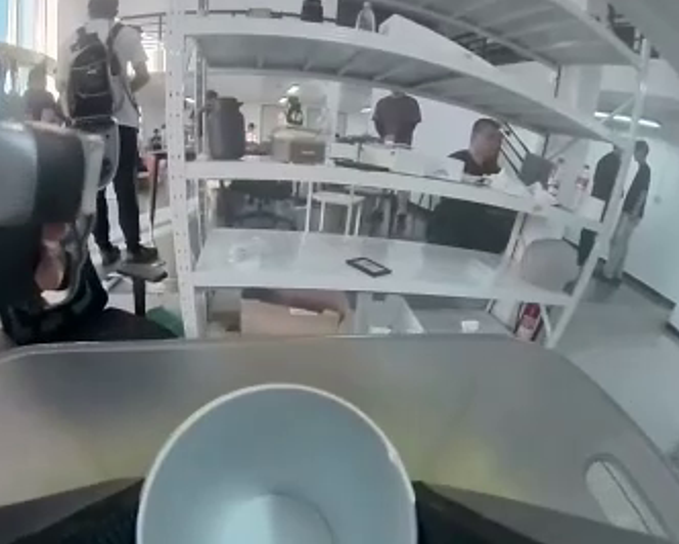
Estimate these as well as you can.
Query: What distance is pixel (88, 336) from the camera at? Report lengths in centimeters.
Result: It's about 103.6cm away.
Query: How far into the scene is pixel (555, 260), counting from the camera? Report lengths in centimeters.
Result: It's roughly 152.2cm from the lens.
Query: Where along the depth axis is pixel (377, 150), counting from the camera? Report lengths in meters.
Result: That's 1.171m.
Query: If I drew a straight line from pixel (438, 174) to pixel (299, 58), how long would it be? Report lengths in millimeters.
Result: About 719mm apart.
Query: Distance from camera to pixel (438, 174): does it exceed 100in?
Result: No
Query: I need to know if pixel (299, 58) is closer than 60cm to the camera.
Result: No
